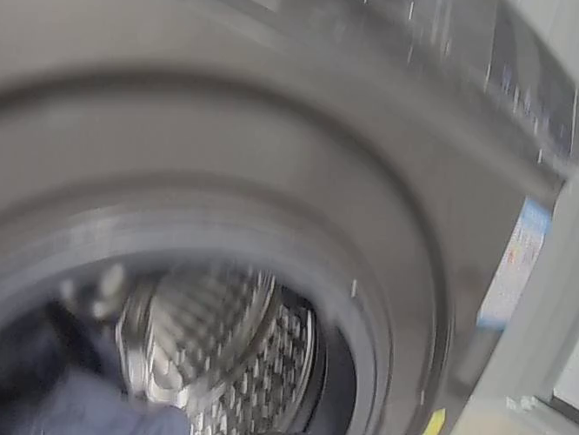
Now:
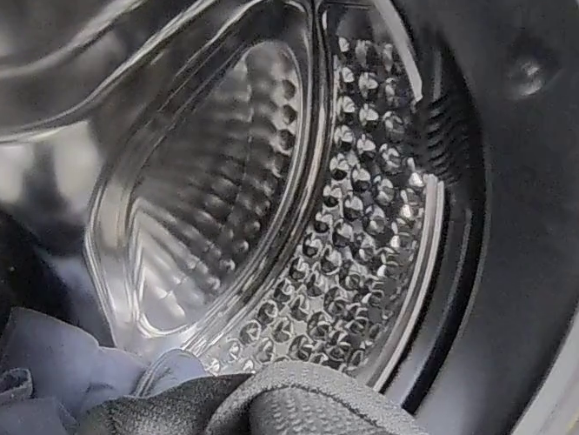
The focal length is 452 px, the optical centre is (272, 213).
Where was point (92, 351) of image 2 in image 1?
[117, 399]
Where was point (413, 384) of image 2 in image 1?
[305, 415]
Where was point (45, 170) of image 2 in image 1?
[96, 281]
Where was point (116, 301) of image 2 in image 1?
[133, 367]
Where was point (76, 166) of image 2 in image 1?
[115, 279]
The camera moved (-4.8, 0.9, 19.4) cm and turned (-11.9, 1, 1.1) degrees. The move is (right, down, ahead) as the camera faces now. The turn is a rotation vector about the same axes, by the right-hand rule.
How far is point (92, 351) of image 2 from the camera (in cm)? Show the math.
In image 1: (117, 399)
Lens distortion: too large to triangulate
Estimated depth ~ 32.3 cm
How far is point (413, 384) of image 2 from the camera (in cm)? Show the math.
In image 1: (305, 415)
Lens distortion: too large to triangulate
Estimated depth ~ 22.3 cm
